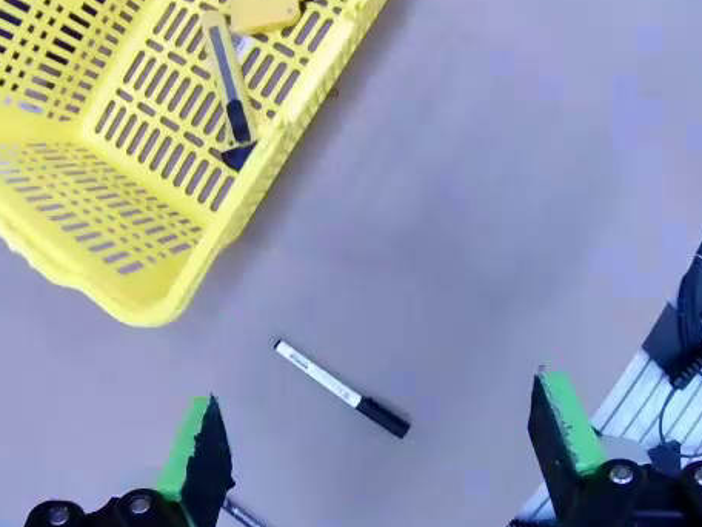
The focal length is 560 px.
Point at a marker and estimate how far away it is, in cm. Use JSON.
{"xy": [364, 404], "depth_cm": 46.0}
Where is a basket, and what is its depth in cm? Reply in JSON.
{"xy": [66, 114], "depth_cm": 45.4}
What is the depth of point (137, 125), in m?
0.476
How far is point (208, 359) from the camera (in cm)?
48.2
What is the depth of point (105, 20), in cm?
44.3
